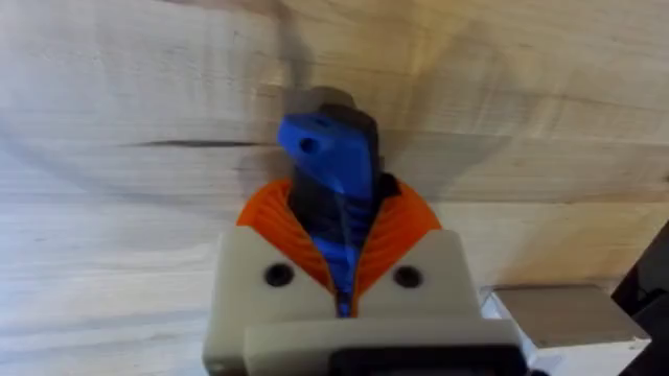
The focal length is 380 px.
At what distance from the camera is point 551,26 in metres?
0.192

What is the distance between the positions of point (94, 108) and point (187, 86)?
39 millimetres

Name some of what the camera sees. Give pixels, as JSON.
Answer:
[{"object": "screwdriver", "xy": [324, 146]}]

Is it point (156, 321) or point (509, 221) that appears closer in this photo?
point (156, 321)

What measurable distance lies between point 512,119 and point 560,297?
0.561 ft

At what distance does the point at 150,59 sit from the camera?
0.156 m

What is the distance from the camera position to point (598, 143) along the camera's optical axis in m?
0.239

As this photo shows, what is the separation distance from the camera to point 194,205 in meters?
0.194

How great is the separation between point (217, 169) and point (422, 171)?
11.1 cm

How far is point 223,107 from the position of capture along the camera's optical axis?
0.173 meters

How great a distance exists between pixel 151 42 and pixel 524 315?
0.948 ft

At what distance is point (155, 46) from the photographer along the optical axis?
0.154 m

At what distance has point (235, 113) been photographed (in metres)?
0.176

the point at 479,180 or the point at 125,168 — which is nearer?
the point at 125,168

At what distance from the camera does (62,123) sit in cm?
16.1

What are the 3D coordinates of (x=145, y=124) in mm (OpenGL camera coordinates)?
(-85, 26, -169)

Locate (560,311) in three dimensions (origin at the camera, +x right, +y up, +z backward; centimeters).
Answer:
(16.8, -9.8, -28.9)

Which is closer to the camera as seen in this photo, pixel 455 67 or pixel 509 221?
pixel 455 67
